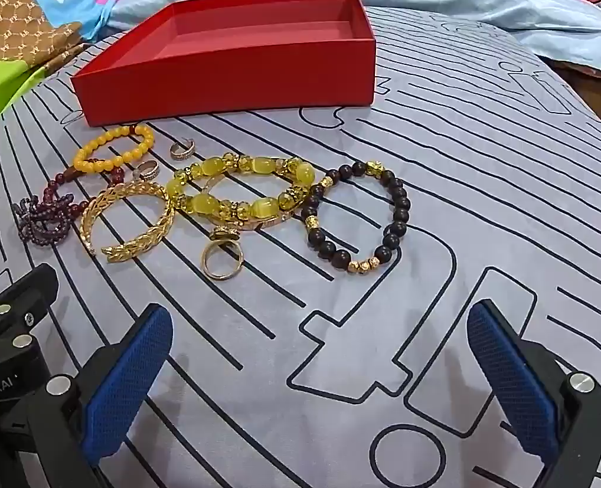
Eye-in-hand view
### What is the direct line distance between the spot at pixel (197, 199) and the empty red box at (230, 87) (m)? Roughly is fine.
around 0.10m

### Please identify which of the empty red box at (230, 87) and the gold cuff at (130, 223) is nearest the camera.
the gold cuff

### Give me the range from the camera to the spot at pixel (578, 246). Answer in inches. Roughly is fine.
around 6in

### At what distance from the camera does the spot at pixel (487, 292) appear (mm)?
around 144mm

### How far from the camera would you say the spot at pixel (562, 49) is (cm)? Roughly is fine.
around 45cm

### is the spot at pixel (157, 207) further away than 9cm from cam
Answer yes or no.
yes

